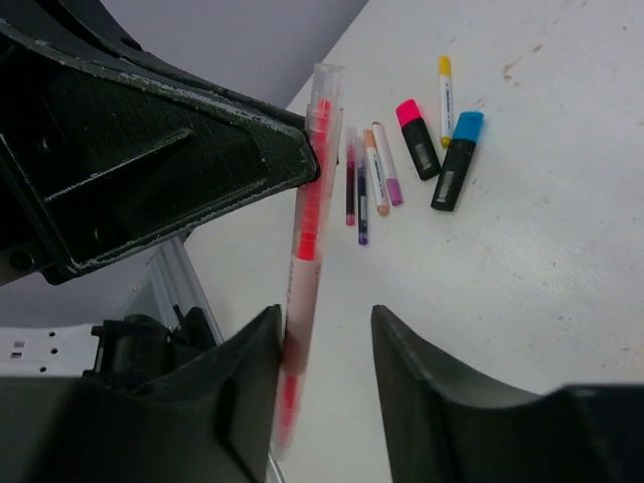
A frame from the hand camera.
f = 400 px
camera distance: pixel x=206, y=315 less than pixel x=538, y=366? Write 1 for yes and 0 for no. 0
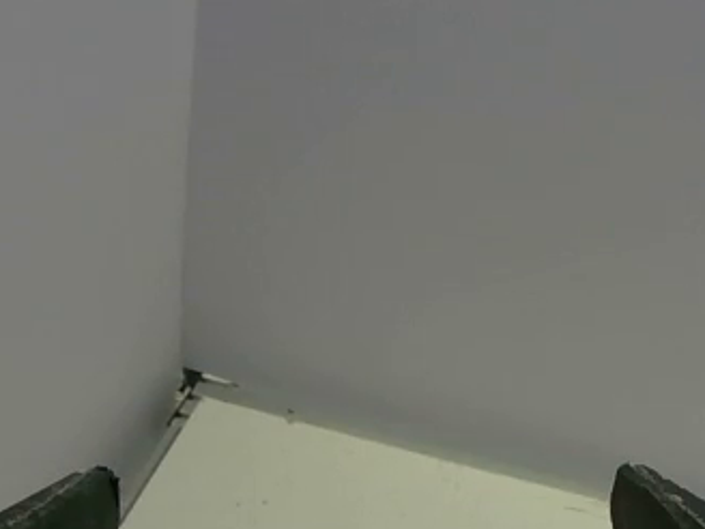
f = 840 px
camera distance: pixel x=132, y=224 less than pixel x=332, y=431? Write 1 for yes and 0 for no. 1
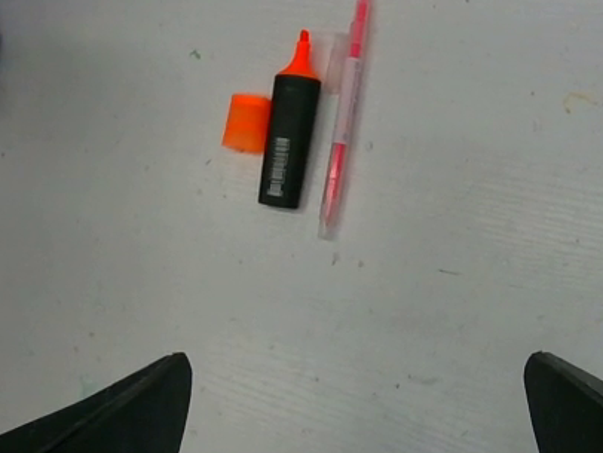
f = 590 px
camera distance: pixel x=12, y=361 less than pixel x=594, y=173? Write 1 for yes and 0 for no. 0
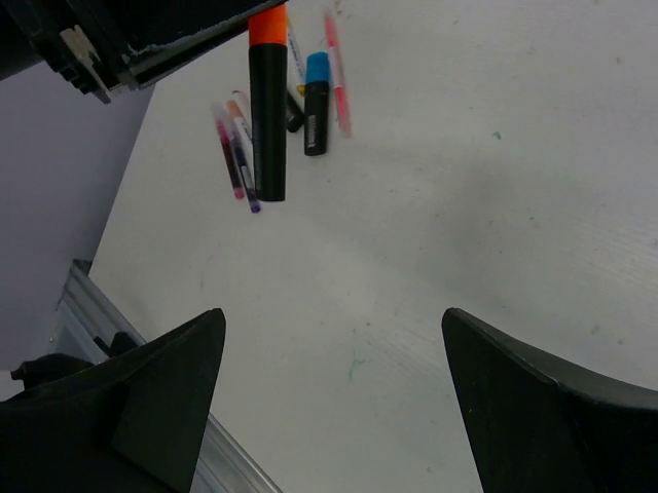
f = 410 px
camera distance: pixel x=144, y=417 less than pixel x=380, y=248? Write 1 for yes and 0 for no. 1
